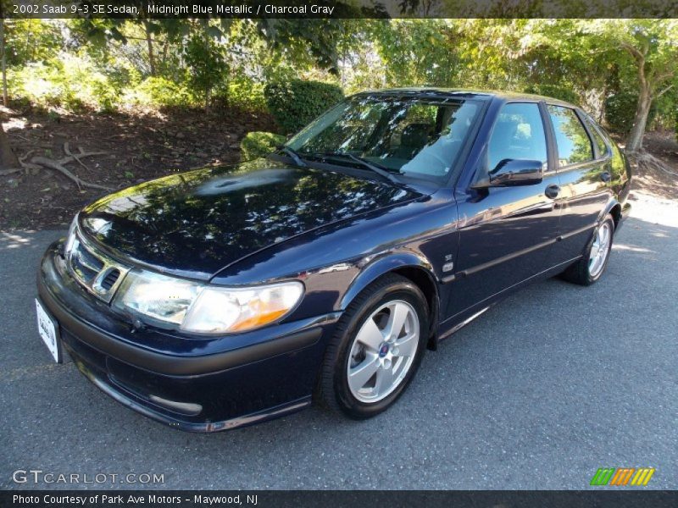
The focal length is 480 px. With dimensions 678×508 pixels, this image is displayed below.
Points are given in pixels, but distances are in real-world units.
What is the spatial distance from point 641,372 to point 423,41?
7.32m

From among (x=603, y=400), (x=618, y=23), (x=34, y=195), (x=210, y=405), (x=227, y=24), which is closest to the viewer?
(x=210, y=405)

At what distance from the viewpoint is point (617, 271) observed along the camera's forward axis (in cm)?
481

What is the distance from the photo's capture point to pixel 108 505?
1.86 metres

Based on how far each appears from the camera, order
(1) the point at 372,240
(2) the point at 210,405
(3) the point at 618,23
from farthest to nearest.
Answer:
(3) the point at 618,23 > (1) the point at 372,240 > (2) the point at 210,405

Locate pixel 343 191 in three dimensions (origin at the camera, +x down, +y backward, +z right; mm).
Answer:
(-332, -2547, 25)

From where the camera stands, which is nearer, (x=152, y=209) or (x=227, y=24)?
(x=152, y=209)

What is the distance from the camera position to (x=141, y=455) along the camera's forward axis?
209 centimetres

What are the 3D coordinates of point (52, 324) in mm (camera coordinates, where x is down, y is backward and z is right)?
(321, -2168, -1298)

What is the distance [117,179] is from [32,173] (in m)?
0.98

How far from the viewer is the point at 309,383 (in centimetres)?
206

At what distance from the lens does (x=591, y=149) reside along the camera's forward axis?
394 cm

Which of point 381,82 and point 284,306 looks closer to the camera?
point 284,306

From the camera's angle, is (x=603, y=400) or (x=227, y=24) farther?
(x=227, y=24)

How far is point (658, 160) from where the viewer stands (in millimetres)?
11000

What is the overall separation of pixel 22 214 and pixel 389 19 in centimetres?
613

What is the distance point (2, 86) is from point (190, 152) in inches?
148

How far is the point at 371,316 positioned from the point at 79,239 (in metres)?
1.48

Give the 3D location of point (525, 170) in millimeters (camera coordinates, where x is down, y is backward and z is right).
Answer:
(-471, -2695, 1054)

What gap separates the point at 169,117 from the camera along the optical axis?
8.59 m

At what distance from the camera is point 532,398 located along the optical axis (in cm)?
267

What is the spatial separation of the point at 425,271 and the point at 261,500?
1.29m

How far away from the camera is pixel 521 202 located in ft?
9.80
